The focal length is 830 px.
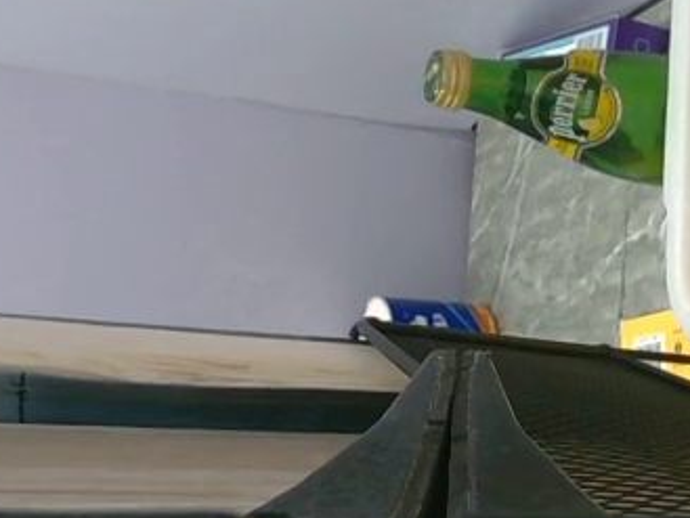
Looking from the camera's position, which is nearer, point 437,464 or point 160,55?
point 437,464

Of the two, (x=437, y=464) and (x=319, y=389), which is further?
(x=319, y=389)

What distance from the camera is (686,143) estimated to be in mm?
324

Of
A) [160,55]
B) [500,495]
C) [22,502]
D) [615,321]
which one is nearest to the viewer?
[500,495]

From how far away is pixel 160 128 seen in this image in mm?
792

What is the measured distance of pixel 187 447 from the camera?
19.5 centimetres

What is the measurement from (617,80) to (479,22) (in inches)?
9.90

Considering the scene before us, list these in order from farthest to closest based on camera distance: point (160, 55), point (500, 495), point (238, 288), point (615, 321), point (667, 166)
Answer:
point (238, 288) → point (160, 55) → point (615, 321) → point (667, 166) → point (500, 495)

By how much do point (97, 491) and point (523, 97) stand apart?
0.287m

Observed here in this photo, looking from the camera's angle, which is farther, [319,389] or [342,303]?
[342,303]

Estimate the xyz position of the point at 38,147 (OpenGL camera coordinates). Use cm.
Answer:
(-26.0, 9.6, -76.6)

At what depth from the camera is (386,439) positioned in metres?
0.100

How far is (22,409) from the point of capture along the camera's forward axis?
0.648 feet

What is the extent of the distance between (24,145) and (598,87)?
545 millimetres

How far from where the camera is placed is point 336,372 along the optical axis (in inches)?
8.63

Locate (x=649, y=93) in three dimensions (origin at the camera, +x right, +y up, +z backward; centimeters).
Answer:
(14.8, 8.2, -38.6)

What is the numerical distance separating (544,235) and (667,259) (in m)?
0.334

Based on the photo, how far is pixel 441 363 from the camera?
0.133 metres

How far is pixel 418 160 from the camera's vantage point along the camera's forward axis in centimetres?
85.1

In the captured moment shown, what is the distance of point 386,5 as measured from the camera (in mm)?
605

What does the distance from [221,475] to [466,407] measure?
9.1 cm

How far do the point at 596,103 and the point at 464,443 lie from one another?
0.325 meters

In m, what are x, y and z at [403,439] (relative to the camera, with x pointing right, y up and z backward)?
(0.007, -0.022, -0.100)
